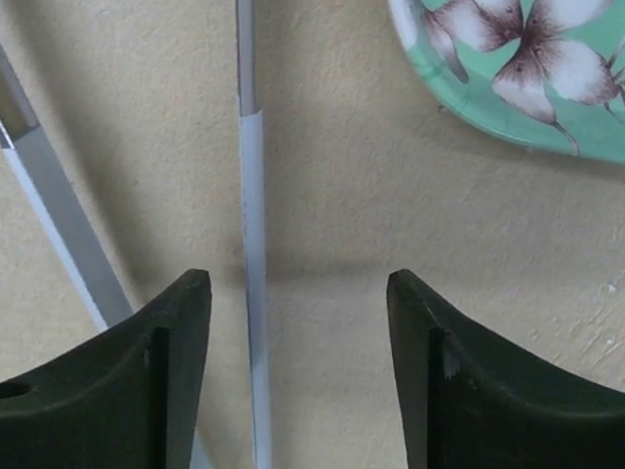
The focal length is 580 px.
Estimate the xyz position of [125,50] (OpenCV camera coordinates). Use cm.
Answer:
(-4.6, -4.5, 14.2)

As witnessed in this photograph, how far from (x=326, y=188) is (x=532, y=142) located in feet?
0.18

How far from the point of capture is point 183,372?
0.362ft

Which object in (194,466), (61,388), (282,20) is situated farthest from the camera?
(194,466)

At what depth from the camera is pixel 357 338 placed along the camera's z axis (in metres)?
0.18

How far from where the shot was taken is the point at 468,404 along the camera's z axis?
7.6cm

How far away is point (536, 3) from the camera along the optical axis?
0.14m

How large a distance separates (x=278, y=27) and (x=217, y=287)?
0.07 meters

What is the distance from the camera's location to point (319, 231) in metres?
0.16

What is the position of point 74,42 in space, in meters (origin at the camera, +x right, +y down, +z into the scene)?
(-0.058, -0.047, 0.140)

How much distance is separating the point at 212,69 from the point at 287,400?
10.5cm

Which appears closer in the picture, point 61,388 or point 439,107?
point 61,388

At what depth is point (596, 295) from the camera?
18.0 cm

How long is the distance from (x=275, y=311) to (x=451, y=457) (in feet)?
0.31

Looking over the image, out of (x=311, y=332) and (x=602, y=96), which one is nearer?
(x=602, y=96)

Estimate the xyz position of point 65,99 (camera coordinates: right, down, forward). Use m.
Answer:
(-0.063, -0.034, 0.145)

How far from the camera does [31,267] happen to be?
0.16m

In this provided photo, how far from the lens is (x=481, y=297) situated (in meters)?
0.18

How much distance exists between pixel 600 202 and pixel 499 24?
0.06m

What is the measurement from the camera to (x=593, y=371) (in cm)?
19.1

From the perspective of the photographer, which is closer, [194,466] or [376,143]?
[376,143]

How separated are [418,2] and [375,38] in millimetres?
14

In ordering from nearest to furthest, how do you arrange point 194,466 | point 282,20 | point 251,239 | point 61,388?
point 61,388, point 282,20, point 251,239, point 194,466
